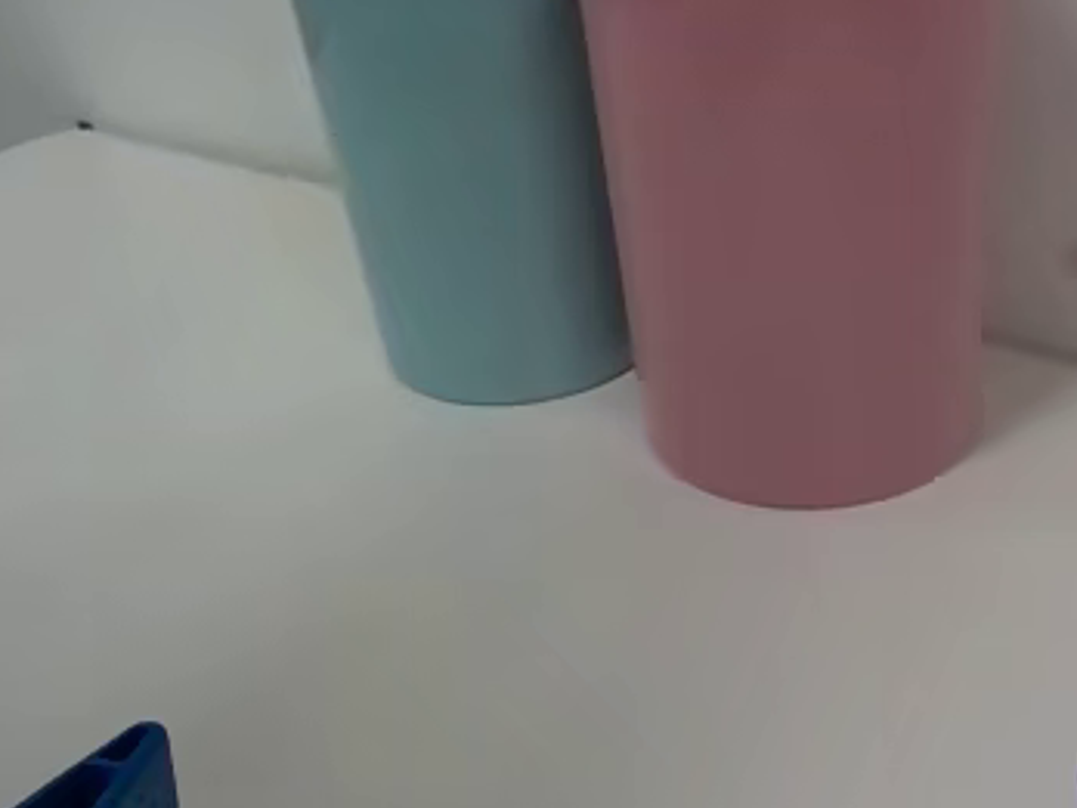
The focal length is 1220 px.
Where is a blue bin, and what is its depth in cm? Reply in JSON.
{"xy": [447, 54], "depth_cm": 49.0}
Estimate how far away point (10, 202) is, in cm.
91.0
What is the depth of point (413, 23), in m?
0.48
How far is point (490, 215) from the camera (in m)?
0.53
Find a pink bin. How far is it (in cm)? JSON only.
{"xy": [790, 122], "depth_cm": 40.6}
